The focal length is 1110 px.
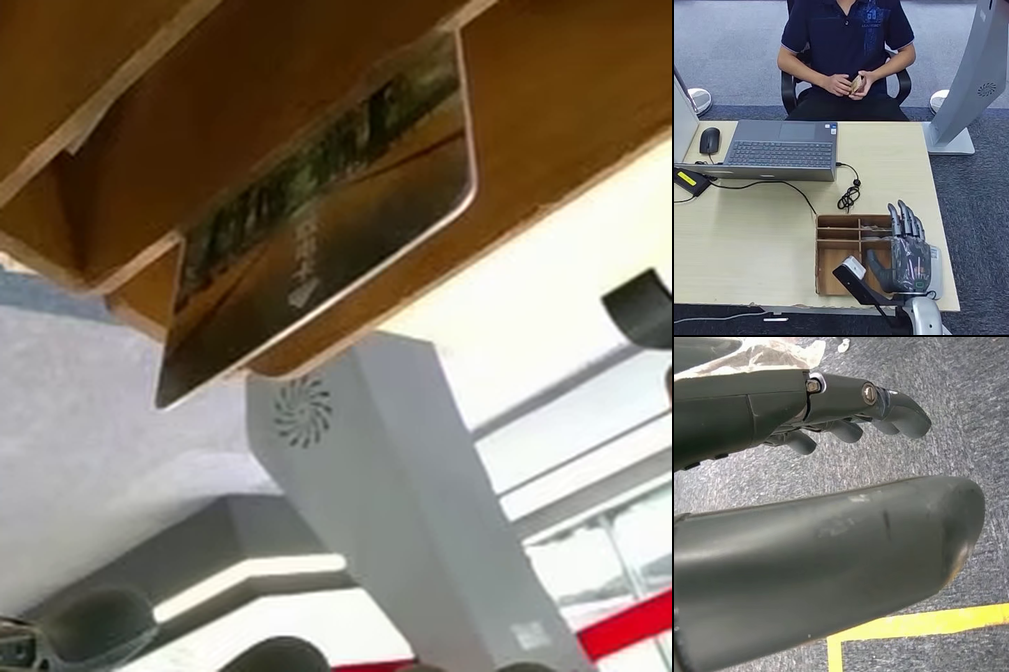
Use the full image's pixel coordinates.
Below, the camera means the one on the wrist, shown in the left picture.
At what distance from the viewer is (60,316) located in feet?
6.946

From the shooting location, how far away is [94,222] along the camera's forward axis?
17.4 centimetres

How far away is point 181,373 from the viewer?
144 millimetres

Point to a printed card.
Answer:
[318,216]

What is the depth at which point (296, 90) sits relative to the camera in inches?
6.16

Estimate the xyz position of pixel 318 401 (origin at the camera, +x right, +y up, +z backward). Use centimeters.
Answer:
(-2.3, -7.9, -135.3)

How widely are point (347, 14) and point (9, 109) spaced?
0.167 ft

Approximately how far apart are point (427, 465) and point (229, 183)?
1167 mm

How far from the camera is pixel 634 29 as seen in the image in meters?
0.154

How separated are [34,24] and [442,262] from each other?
0.229 feet

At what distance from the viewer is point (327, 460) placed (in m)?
1.331

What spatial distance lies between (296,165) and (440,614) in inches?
43.50

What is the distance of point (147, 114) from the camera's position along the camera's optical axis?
0.173 metres

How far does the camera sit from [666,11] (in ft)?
0.498

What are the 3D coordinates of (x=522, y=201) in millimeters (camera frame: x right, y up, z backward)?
(27, 20, -161)
